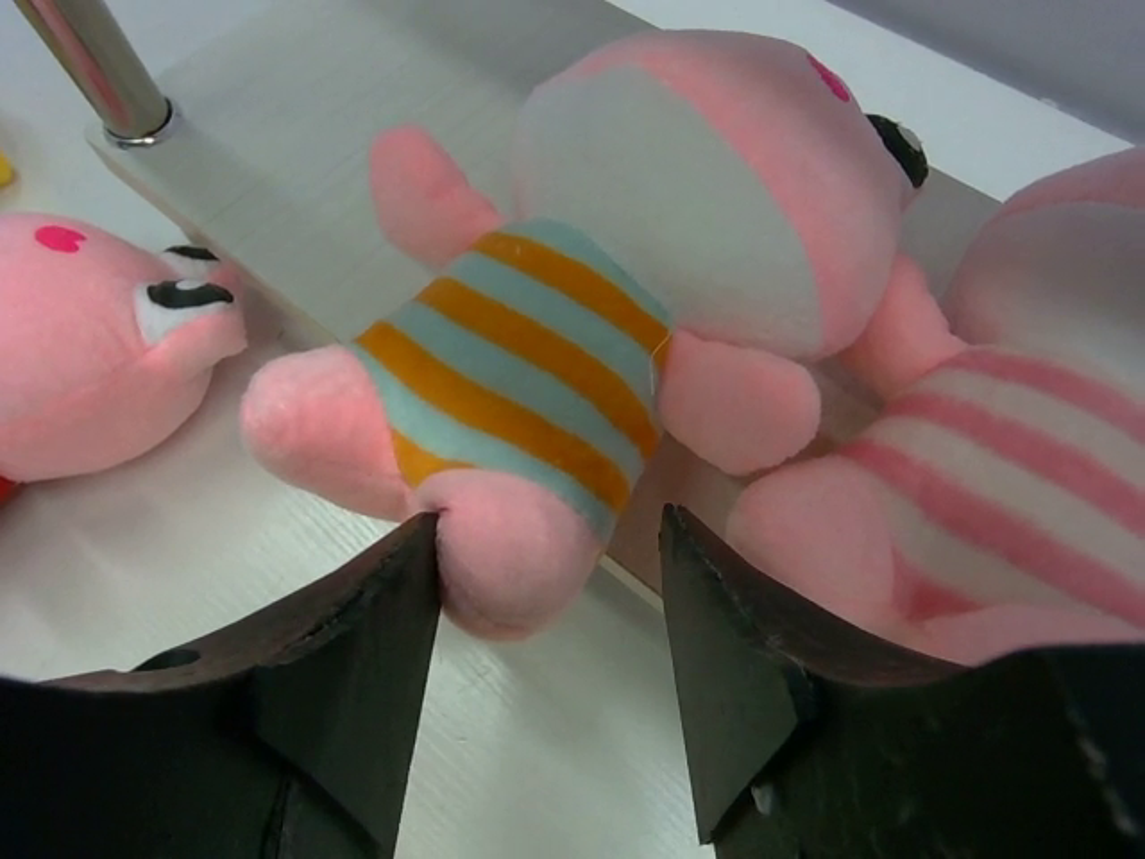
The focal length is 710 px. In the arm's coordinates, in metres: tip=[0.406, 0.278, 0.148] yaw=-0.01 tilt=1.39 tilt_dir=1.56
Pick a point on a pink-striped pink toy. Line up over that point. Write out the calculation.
Pink-striped pink toy: pixel (972, 528)
Spot straight below the gripper: (551, 525)
Offset right in the picture ≈ 0.085 m
Offset up in the picture ≈ -0.003 m
Picture right, in the arm's axes = (cos(yaw), sin(yaw)) = (cos(-0.01), sin(-0.01)) = (1.000, -0.010)
Picture up, in the arm's axes = (-sin(yaw), cos(yaw)) = (0.010, 1.000)
Move = offset right × picture right + offset up × picture up = 0.085 × (1.000, -0.010) + (-0.003) × (0.010, 1.000) = (0.085, -0.004) m
Goal = tip + move = (0.406, 0.278) + (0.085, -0.004) = (0.491, 0.274) m
Distance to move = √(0.085² + (-0.004)²) = 0.085 m
Already lined up (within 0.02 m)? 0.085 ≥ 0.02, so no
